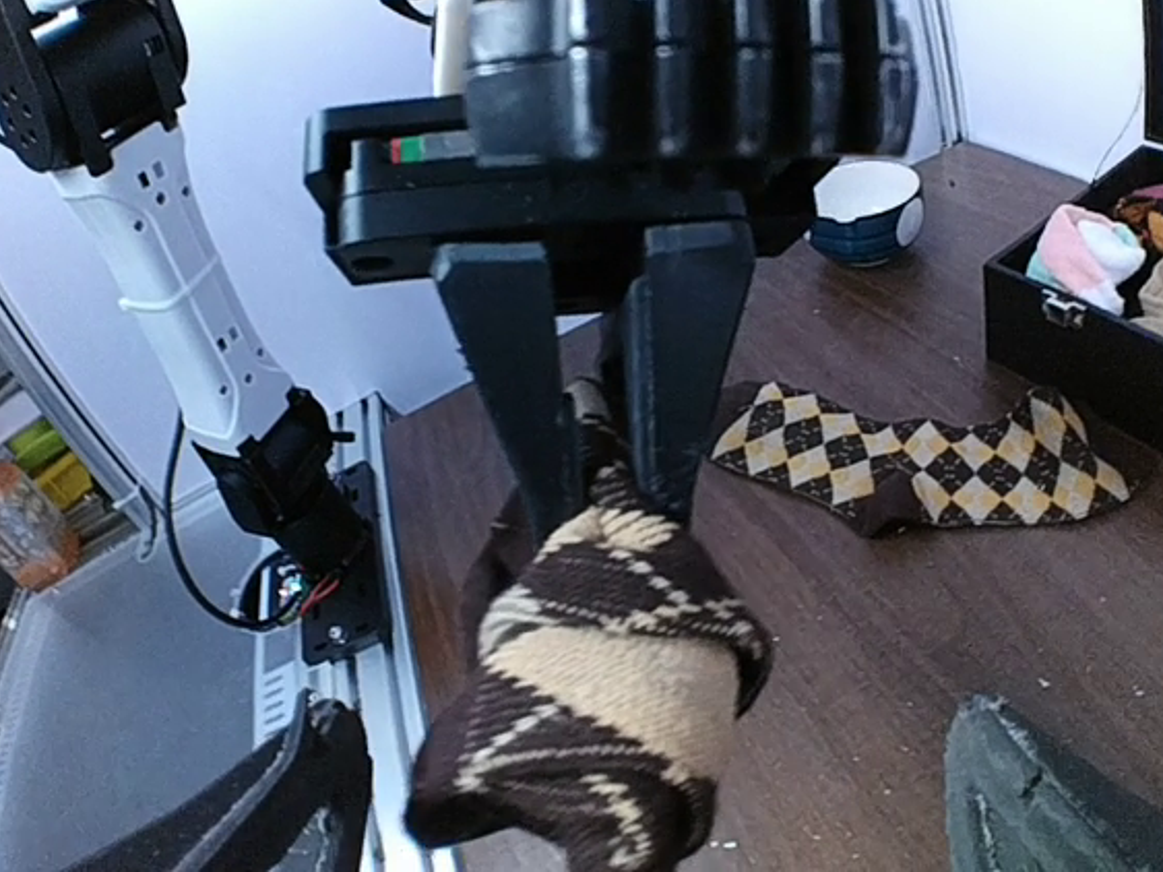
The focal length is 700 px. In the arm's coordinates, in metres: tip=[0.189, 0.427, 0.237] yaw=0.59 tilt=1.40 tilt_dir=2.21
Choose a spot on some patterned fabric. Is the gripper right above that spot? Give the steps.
Patterned fabric: pixel (620, 656)
Going straight down, the gripper lands at: (653, 745)
Gap right in the picture ≈ 0.000 m
Gap up in the picture ≈ 0.009 m
Picture right, in the arm's axes = (cos(yaw), sin(yaw)) = (cos(0.59), sin(0.59)) = (0.831, 0.556)
Picture up, in the arm's axes = (-sin(yaw), cos(yaw)) = (-0.556, 0.831)
Move = gap right × picture right + gap up × picture up = 0.000 × (0.831, 0.556) + 0.009 × (-0.556, 0.831) = (-0.005, 0.007) m
Target = tip + move = (0.189, 0.427) + (-0.005, 0.007) = (0.184, 0.434) m
Distance to move = √((-0.005)² + 0.007²) = 0.009 m
Lined up (within 0.02 m)? 0.009 < 0.02, so yes
